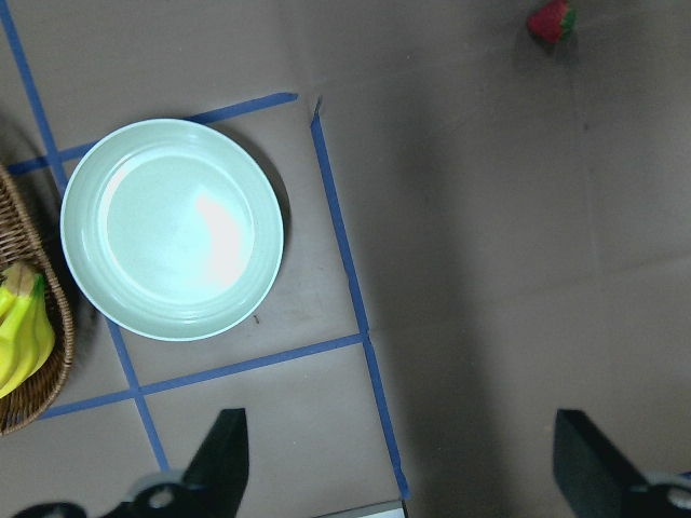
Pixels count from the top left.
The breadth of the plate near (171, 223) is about 7.6 inches.
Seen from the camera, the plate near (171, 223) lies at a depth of 18.3 inches.
